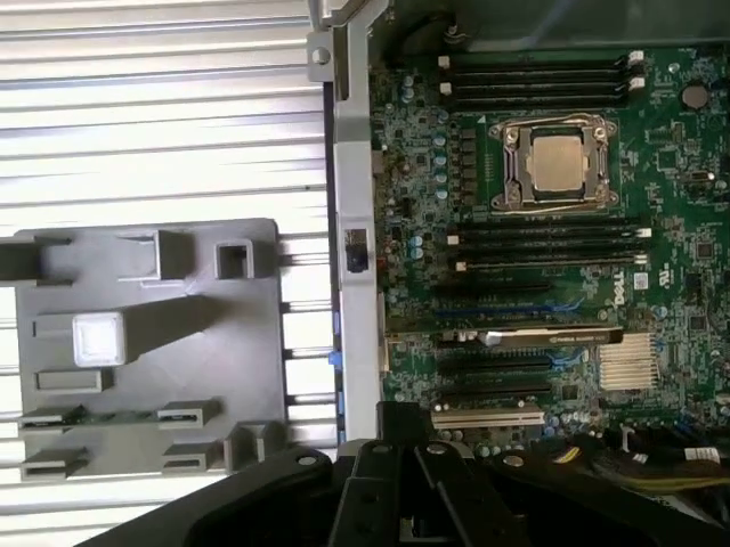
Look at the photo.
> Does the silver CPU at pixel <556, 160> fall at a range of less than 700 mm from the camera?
Yes
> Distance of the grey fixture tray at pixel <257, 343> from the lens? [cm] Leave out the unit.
37.2
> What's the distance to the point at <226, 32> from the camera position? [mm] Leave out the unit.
374
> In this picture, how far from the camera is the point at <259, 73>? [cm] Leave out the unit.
37.4
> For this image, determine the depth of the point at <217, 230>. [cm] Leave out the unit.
37.0
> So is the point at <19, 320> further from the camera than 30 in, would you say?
No
